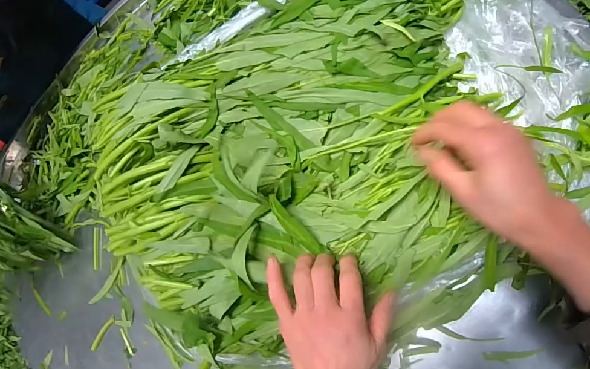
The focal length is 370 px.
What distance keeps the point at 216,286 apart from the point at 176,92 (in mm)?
219

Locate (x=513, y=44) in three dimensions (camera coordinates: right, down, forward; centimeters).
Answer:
(26.8, -18.5, 39.2)

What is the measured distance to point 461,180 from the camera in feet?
0.850

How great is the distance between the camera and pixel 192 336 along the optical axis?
0.351m

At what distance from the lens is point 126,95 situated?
1.419ft

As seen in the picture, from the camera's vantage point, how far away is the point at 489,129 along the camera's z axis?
0.246 metres

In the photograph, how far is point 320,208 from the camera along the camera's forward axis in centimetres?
40.1

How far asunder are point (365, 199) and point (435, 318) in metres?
0.160

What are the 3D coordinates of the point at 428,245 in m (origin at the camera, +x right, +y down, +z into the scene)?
(0.130, 0.061, 0.348)

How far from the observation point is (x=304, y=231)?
37.6cm

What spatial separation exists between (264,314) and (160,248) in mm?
128

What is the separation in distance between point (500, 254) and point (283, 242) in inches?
9.60

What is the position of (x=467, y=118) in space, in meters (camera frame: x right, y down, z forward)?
(0.130, -0.052, 0.260)

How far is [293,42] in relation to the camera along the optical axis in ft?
1.446

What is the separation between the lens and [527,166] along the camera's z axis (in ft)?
0.757

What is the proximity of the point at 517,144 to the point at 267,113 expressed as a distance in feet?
0.922

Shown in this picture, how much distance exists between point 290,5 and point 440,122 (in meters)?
0.297

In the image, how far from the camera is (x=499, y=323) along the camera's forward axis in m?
0.382
